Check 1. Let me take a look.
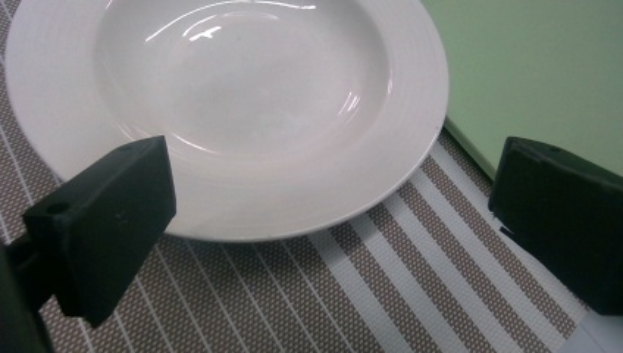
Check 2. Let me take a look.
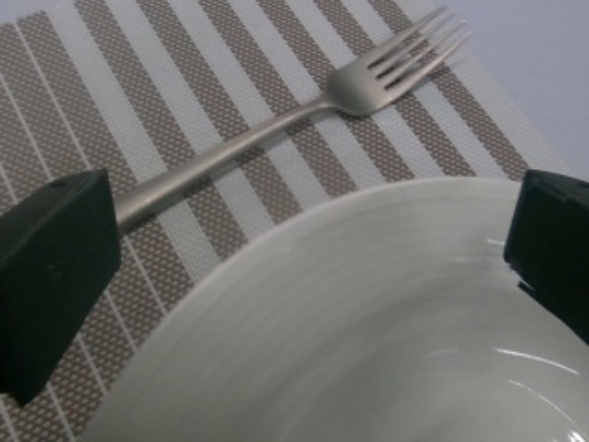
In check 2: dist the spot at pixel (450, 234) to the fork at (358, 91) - 0.075 metres
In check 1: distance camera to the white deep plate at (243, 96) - 0.178 metres
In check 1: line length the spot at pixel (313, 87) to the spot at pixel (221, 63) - 0.055 metres
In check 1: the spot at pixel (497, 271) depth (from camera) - 0.166 metres
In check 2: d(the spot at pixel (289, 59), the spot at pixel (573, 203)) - 0.122 metres
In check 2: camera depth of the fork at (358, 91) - 0.161 metres
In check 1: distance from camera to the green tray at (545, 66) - 0.231 metres
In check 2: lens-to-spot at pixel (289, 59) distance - 0.163 metres
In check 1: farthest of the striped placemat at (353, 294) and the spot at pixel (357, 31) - the spot at pixel (357, 31)
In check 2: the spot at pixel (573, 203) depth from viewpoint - 0.073 metres
